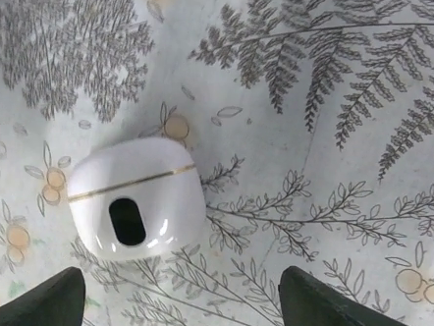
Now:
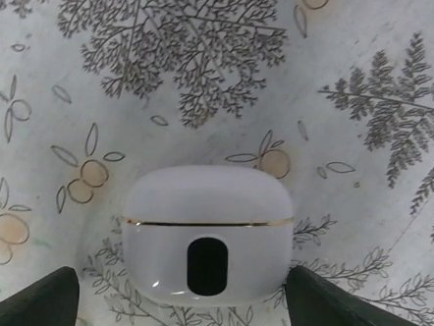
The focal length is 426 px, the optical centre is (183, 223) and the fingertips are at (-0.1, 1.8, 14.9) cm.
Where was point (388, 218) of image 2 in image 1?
[289, 141]
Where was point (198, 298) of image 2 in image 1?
[133, 250]
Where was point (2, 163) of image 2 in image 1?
[0, 190]
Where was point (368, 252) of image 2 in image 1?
[284, 178]
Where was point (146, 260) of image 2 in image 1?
[86, 227]
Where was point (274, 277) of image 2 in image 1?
[191, 217]
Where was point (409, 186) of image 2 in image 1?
[296, 106]
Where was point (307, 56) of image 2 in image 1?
[170, 34]
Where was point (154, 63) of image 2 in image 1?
[68, 83]
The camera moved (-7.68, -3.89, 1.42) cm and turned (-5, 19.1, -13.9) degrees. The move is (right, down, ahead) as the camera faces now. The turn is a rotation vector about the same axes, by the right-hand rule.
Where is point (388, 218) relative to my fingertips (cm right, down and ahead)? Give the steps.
Match in image 1: (289, 141)
Lens distortion: small
Without the rotation = (289, 141) rotated by (5, -19.1, 13.9) degrees = (167, 116)
Shift in x = 167 - 388 = -221 px
Pixels from centre = 167 - 183 = -16 px
Depth = (focal length * move right - pixels from centre * move ahead) / shift = (426 * (-7.68) - (-16) * 1.42) / (-221) = (-3271.68 - (-22.72)) / (-221) = -3248.96 / (-221) = 14.7 cm
Right of the camera = (x - centre x) * depth / focal length = (388 - 183) * 14.7 / 426 = 7.1 cm
Down from the camera = (y - centre y) * depth / focal length = (218 - 223) * 14.7 / 426 = -0.2 cm
Offset = (right, down, depth) - fingertips = (7.1, -0.2, 14.7) - (-0.1, 1.8, 14.9) = (7.2, -2.0, -0.2) cm
Would closing now pinch that exact spot? no
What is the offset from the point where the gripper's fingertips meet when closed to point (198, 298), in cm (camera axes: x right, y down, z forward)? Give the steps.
Match in image 1: (133, 250)
Lens distortion: small
Without the rotation = (133, 250) rotated by (5, -19.1, 13.9) degrees = (-22, 181)
Shift in x = -22 - 198 = -220 px
Pixels from centre = -22 - 183 = -205 px
Depth = (focal length * move right - pixels from centre * move ahead) / shift = (426 * (-7.68) - (-205) * 1.42) / (-220) = (-3271.68 - (-291.1)) / (-220) = -2980.58 / (-220) = 13.5 cm
Right of the camera = (x - centre x) * depth / focal length = (198 - 183) * 13.5 / 426 = 0.5 cm
Down from the camera = (y - centre y) * depth / focal length = (298 - 223) * 13.5 / 426 = 2.4 cm
Offset = (right, down, depth) - fingertips = (0.5, 2.4, 13.5) - (-0.1, 1.8, 14.9) = (0.6, 0.6, -1.4) cm
Would closing now pinch that exact spot? yes
